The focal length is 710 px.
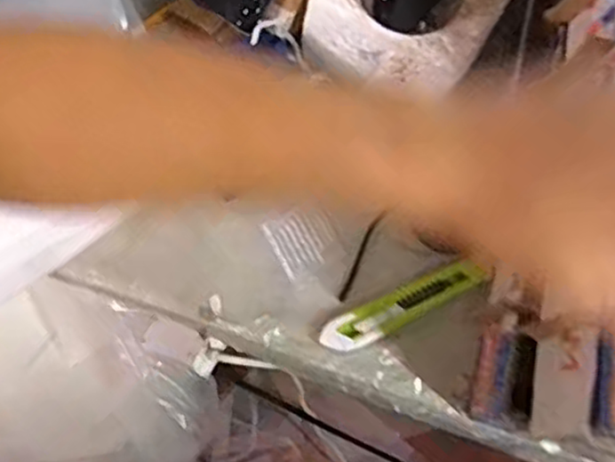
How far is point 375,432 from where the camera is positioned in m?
1.35

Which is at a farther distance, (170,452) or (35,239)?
(170,452)

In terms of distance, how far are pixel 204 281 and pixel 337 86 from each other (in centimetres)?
37.9

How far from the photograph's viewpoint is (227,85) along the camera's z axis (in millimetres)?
287

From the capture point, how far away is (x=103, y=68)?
10.75 inches

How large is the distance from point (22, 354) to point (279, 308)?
418 millimetres

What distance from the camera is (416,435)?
52.91 inches

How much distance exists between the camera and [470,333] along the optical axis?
0.61 metres

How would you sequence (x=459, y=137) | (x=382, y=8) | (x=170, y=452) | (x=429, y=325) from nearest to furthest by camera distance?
1. (x=459, y=137)
2. (x=382, y=8)
3. (x=429, y=325)
4. (x=170, y=452)

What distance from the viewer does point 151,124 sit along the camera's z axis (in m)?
0.29

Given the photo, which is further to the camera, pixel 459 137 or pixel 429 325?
pixel 429 325

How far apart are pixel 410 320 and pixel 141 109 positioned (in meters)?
0.38

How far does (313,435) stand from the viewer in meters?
1.31

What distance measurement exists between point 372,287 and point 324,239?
0.191ft

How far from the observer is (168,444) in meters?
0.78

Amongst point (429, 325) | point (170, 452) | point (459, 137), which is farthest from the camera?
point (170, 452)

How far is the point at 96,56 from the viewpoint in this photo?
26.9 cm

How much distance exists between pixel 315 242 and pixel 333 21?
19.0 cm

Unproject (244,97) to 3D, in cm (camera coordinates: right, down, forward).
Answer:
(-2.6, -5.5, 28.8)

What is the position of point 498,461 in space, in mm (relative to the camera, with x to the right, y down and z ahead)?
(327, 400, 1343)

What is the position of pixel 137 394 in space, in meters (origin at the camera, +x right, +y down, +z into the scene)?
(-0.192, 0.184, 0.797)

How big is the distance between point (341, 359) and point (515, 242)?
0.35 m

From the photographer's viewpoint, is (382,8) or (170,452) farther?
(170,452)
